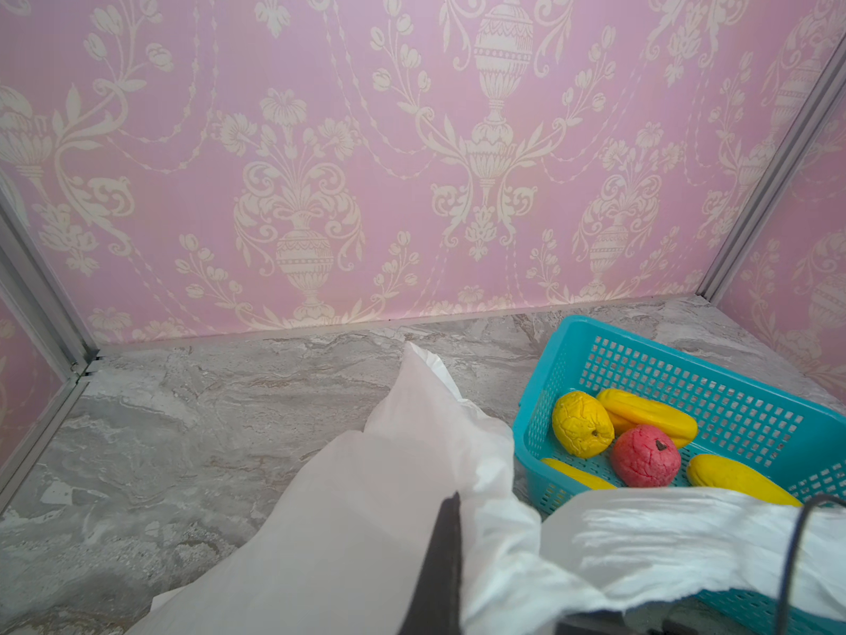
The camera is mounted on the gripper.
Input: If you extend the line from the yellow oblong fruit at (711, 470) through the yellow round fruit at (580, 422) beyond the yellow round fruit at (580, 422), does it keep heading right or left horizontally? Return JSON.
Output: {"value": "left"}
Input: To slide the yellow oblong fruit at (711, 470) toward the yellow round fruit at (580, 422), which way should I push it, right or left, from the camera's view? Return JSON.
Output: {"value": "left"}
